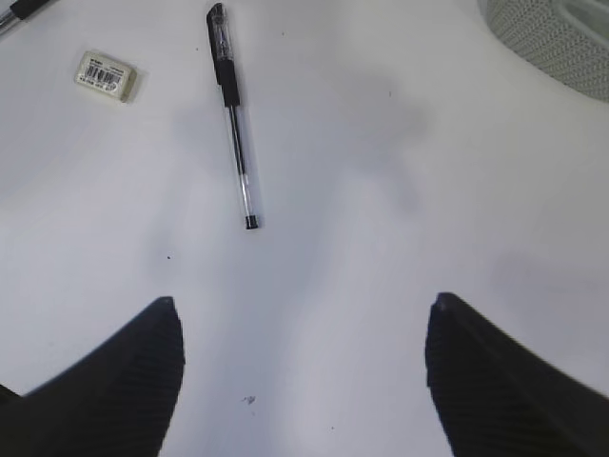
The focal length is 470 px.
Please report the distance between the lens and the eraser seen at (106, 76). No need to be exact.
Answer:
about 12in
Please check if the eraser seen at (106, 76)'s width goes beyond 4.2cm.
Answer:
no
